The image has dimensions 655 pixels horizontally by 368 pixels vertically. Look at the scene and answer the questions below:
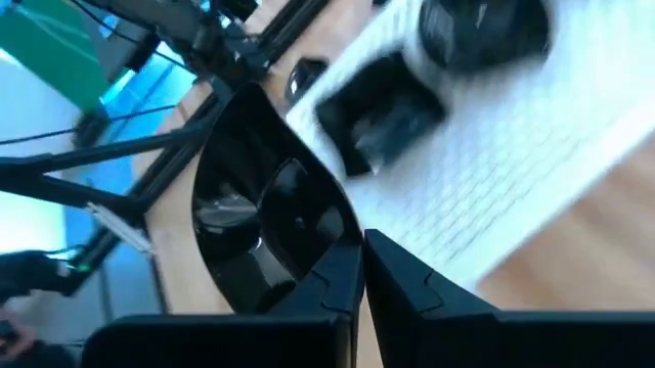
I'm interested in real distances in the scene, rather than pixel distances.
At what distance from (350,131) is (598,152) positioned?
16.2cm

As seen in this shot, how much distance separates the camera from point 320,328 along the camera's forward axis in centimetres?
3.5

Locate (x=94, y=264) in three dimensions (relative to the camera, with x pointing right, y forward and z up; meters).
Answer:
(-0.543, 0.743, -0.181)

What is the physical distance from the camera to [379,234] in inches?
3.91

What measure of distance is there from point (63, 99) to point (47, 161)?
122.96 inches

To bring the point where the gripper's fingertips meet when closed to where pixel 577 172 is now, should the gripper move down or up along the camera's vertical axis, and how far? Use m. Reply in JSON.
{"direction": "up", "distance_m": 0.026}

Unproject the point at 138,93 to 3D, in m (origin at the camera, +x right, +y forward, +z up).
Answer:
(-1.674, 2.813, 0.778)

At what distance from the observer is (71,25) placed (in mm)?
2367

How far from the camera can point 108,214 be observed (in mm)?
647

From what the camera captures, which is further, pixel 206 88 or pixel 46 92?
pixel 46 92

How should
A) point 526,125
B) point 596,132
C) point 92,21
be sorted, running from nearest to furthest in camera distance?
1. point 596,132
2. point 526,125
3. point 92,21

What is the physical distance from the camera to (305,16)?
0.607 m

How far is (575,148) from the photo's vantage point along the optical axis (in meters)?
0.198

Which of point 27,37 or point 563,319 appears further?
point 27,37

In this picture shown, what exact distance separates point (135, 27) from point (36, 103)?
2712 millimetres

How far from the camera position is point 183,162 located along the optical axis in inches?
26.61

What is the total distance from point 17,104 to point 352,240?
3690 mm

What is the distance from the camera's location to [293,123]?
1.083 feet

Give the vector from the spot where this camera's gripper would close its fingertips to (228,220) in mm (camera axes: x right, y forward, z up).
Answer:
(-54, 28, 4)

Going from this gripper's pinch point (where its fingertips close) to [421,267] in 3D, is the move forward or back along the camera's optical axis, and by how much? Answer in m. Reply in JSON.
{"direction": "back", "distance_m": 0.033}

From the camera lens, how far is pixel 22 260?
2.276 feet

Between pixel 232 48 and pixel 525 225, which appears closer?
pixel 525 225

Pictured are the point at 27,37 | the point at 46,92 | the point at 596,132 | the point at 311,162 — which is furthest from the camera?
the point at 46,92

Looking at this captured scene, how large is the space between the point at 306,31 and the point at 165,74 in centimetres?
252.6

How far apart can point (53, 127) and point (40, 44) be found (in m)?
0.673

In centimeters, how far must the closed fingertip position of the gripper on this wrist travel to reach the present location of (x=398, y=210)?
14.1

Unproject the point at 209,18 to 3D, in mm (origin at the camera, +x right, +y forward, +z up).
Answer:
(-216, 568, 286)
